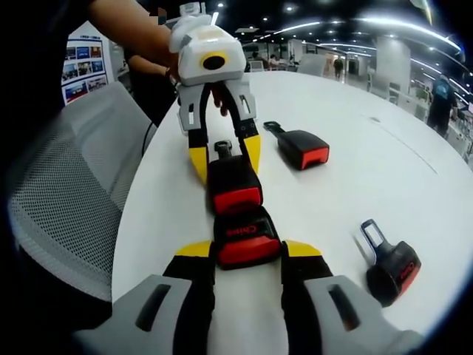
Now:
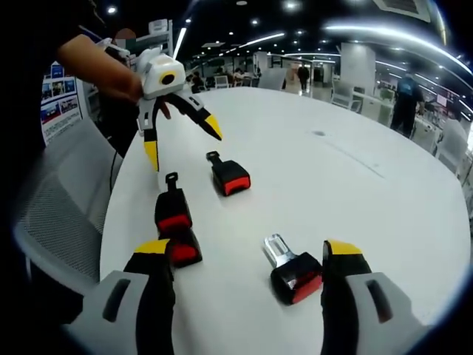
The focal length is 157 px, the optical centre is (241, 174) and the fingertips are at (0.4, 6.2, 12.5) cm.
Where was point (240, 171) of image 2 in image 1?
[318, 142]
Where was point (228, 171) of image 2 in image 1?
[302, 140]
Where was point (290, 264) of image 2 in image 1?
[392, 255]
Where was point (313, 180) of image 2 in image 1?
[384, 163]
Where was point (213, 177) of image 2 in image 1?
[281, 146]
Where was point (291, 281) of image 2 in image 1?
[394, 275]
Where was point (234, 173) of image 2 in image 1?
[311, 143]
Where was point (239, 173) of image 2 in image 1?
[317, 143]
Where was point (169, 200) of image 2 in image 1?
[227, 169]
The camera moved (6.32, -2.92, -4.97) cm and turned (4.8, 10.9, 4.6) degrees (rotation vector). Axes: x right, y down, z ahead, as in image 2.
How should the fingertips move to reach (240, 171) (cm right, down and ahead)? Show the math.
In image 1: (318, 142)
Lens distortion: too large to triangulate
Estimated depth ≈ 25.9 cm
Right of the camera = (x − centre x) × depth / focal length = (240 − 241) × 25.9 / 157 = -0.2 cm
Down from the camera = (y − centre y) × depth / focal length = (171 − 174) × 25.9 / 157 = -0.5 cm
Offset = (right, down, depth) − fingertips = (-0.2, -0.5, 25.9) − (0.4, 6.2, 12.5) = (-0.6, -6.7, 13.4) cm
Is that point where the fingertips would close? no
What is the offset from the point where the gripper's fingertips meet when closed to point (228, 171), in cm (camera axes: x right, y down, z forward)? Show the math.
In image 1: (302, 140)
Lens distortion: too large to triangulate
Estimated depth ≈ 26.4 cm
Right of the camera = (x − centre x) × depth / focal length = (228 − 241) × 26.4 / 157 = -2.2 cm
Down from the camera = (y − centre y) × depth / focal length = (171 − 174) × 26.4 / 157 = -0.5 cm
Offset = (right, down, depth) − fingertips = (-2.2, -0.5, 26.4) − (0.4, 6.2, 12.5) = (-2.6, -6.7, 13.9) cm
Is that point where the fingertips would close? no
